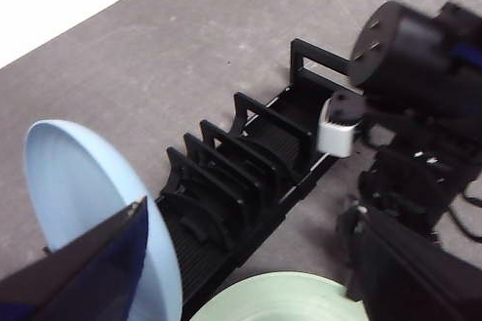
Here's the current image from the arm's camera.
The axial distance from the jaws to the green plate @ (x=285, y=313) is 19.4 centimetres.
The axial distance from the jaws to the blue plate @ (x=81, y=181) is 22.3 centimetres.
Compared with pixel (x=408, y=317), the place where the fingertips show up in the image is higher.
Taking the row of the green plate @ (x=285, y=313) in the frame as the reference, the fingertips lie above it.
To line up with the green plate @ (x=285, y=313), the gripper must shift right.
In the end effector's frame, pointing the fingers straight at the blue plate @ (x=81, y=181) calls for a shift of 14.1 centimetres left and 10.9 centimetres down.
